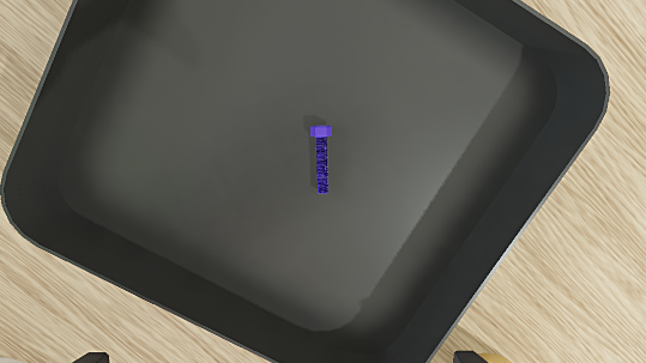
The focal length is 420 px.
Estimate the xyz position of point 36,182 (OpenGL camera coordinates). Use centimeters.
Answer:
(-18.5, -0.1, -27.0)

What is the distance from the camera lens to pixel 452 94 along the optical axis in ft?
0.913

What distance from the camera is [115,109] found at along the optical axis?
0.281 meters

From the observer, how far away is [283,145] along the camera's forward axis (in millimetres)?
286

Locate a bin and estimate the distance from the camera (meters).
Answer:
[225, 153], 0.288 meters

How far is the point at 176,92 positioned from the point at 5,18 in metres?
0.118

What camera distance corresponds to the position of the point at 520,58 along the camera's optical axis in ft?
0.896

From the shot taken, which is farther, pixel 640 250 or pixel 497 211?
pixel 640 250

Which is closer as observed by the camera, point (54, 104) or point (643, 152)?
point (54, 104)

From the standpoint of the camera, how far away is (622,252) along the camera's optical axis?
0.306 meters

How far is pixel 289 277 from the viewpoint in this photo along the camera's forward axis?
30.8 centimetres

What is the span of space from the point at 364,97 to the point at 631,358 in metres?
0.294

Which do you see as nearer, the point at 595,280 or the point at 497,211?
the point at 497,211

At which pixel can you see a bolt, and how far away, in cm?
[321,156], 27.8 cm

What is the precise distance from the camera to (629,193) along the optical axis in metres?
0.296

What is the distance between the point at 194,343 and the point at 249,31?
235mm

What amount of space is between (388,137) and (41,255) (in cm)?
26.7

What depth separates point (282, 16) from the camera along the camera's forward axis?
0.268 metres

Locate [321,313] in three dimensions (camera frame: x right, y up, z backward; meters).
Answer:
(-0.001, -0.100, -0.314)
